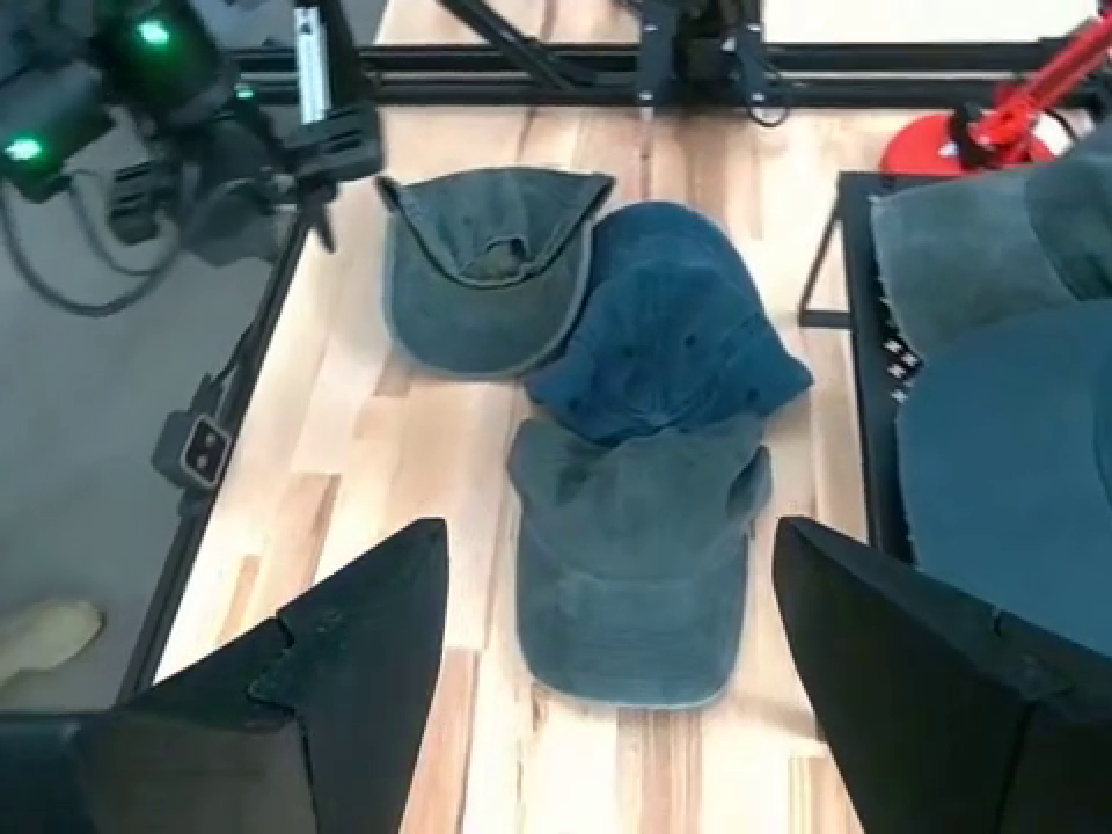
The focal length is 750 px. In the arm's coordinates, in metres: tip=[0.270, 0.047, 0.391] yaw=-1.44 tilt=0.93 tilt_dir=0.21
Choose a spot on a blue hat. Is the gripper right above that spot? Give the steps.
Blue hat: pixel (1089, 415)
Spot straight below the gripper: (647, 806)
Gap right in the picture ≈ 0.172 m
Gap up in the picture ≈ 0.105 m
Picture right, in the arm's axes = (cos(yaw), sin(yaw)) = (cos(-1.44), sin(-1.44)) = (0.130, -0.991)
Picture up, in the arm's axes = (-sin(yaw), cos(yaw)) = (0.991, 0.130)
Move = gap right × picture right + gap up × picture up = 0.172 × (0.130, -0.991) + 0.105 × (0.991, 0.130) = (0.126, -0.157) m
Target = tip + move = (0.270, 0.047) + (0.126, -0.157) = (0.396, -0.110) m
Length of the move = √(0.126² + (-0.157)²) = 0.201 m
Lined up (within 0.02 m)? 0.201 ≥ 0.02, so no
